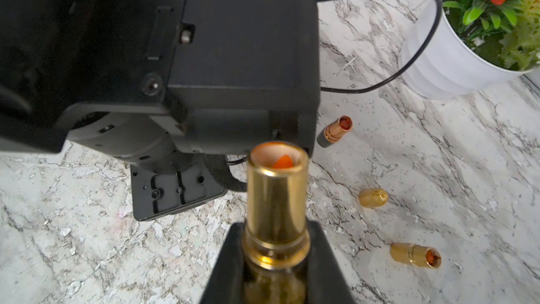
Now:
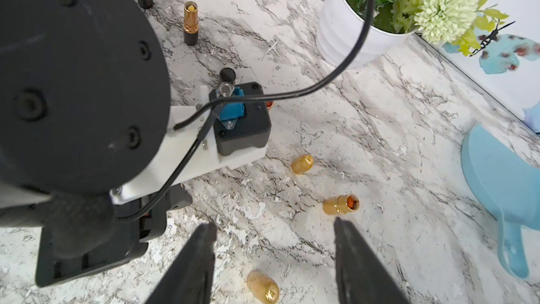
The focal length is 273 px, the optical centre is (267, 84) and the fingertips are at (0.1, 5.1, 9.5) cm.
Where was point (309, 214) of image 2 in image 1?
[373, 255]
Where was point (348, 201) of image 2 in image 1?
[427, 255]
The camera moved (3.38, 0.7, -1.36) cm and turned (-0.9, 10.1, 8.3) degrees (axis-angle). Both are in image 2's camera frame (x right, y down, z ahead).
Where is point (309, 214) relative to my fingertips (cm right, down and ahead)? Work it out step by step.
Same point in image 1: (373, 255)
Lens distortion: small
With the camera's turn undone = (373, 255) rotated by (0.9, -10.1, -8.3) degrees = (341, 227)
Shift in x = 341 − 309 = 32 px
Pixels from centre = 341 − 267 = 74 px
Depth = (focal length × move right − pixels from centre × move ahead) / shift = (273 × 3.38 − 74 × (-1.36)) / 32 = (922.74 − (-100.64)) / 32 = 1023.38 / 32 = 32.0 cm
Right of the camera ≈ 4.9 cm
Down from the camera ≈ 14.2 cm
From the fingertips = (right, down, depth) − fingertips = (4.9, 14.2, 32.0) − (0.1, 5.1, 9.5) = (4.8, 9.1, 22.5) cm
Is that point where the fingertips would close? no
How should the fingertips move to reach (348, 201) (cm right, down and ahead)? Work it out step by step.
Same point in image 1: (427, 255)
Lens distortion: small
With the camera's turn undone = (427, 255) rotated by (0.9, -10.1, -8.3) degrees = (387, 216)
Shift in x = 387 − 348 = 39 px
Pixels from centre = 387 − 267 = 120 px
Depth = (focal length × move right − pixels from centre × move ahead) / shift = (273 × 3.38 − 120 × (-1.36)) / 39 = (922.74 − (-163.2)) / 39 = 1085.94 / 39 = 27.8 cm
Right of the camera ≈ 8.2 cm
Down from the camera ≈ 11.2 cm
From the fingertips = (right, down, depth) − fingertips = (8.2, 11.2, 27.8) − (0.1, 5.1, 9.5) = (8.1, 6.1, 18.3) cm
Is that point where the fingertips would close? no
